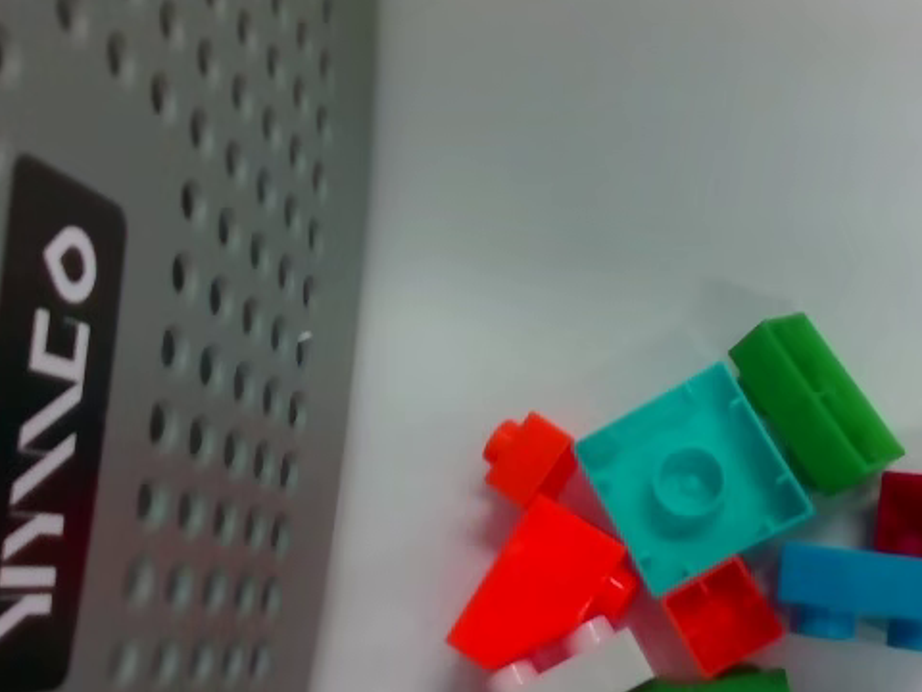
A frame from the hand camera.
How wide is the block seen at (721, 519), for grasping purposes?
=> Roughly 3.1 cm
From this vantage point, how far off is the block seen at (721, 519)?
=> Roughly 20.5 cm
